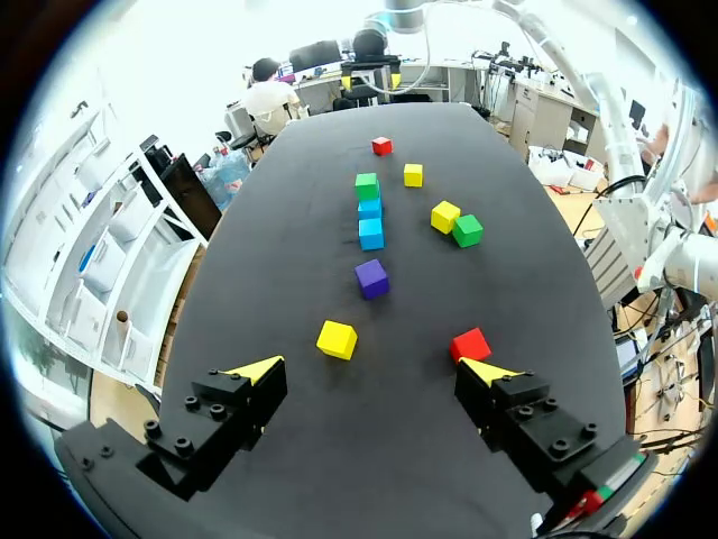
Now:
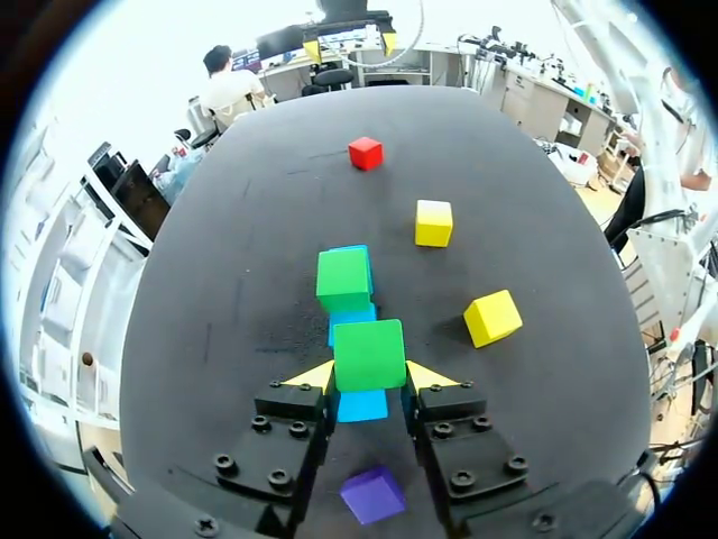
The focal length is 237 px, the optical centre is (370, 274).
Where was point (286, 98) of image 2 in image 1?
[320, 108]
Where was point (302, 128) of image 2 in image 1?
[341, 132]
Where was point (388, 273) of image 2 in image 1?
[388, 197]
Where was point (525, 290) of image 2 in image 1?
[465, 206]
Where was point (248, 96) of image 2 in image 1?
[285, 105]
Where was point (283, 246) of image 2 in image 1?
[333, 188]
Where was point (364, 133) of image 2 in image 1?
[381, 136]
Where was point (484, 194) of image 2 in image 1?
[449, 166]
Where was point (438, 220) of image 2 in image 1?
[413, 171]
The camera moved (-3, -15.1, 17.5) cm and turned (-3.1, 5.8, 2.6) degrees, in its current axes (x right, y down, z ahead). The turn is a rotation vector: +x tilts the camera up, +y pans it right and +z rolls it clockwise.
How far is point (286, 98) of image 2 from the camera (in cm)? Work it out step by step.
In image 1: (320, 108)
Lens distortion: too large to triangulate
Depth ≈ 198.1 cm
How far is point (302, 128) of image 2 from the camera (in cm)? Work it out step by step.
In image 1: (341, 132)
Lens distortion: too large to triangulate
Depth ≈ 37.4 cm
